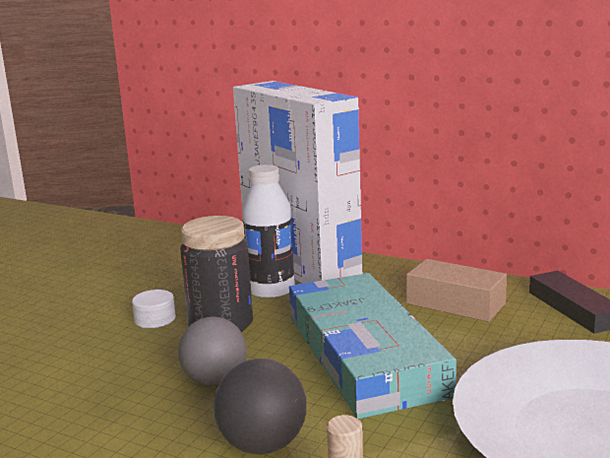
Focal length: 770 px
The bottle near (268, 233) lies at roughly 0.789 meters from the camera.
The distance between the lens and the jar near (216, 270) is 0.701 meters.
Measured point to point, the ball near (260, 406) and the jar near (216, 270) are 0.201 meters apart.
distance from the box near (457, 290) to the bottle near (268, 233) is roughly 0.197 meters
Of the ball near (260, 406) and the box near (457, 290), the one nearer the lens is the ball.
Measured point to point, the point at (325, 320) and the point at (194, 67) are 0.834 meters apart.
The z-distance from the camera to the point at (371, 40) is 1.208 meters.
